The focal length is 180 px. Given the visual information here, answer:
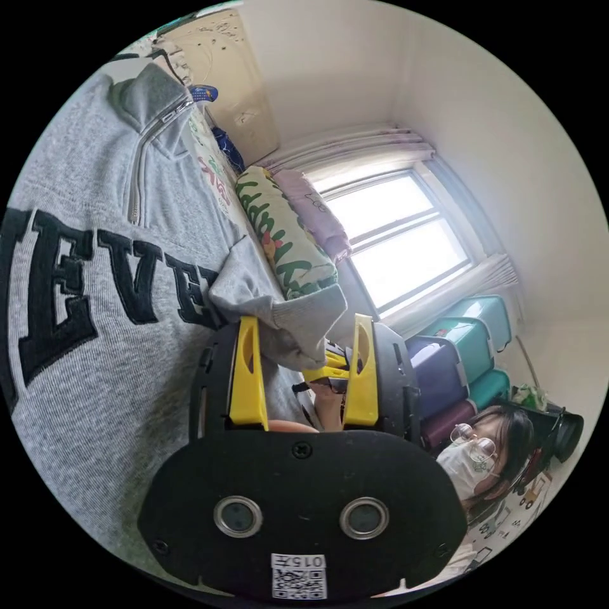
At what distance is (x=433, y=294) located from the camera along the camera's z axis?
1.189 metres

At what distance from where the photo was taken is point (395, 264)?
1568 mm

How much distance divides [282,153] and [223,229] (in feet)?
5.985

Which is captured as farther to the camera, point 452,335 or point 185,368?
point 452,335

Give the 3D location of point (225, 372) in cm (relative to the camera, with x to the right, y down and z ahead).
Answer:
(-3.9, 2.9, 7.6)

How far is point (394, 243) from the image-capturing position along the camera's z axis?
1586mm

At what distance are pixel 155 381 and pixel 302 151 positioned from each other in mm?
2076

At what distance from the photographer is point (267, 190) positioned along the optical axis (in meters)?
0.852

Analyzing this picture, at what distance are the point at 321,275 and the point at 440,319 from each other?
98.7 cm

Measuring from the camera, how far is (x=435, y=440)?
2.202 feet

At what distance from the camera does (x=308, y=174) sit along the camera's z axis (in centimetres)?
131.0

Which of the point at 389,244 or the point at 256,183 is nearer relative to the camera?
the point at 256,183

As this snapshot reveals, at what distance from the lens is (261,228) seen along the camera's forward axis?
2.701 ft

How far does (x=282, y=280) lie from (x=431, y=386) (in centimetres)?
91.6

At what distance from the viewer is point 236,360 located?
0.083 m

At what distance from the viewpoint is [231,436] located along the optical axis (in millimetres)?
48

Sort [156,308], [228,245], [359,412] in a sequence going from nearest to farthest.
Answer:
1. [359,412]
2. [156,308]
3. [228,245]

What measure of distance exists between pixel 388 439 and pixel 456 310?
1.461m

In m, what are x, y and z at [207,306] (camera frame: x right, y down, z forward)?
(-0.102, -0.005, 0.162)

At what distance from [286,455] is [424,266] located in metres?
1.952

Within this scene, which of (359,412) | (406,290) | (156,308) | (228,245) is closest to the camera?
(359,412)

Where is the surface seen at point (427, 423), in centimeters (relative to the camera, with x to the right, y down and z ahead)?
(65.2, 61.5, 73.4)
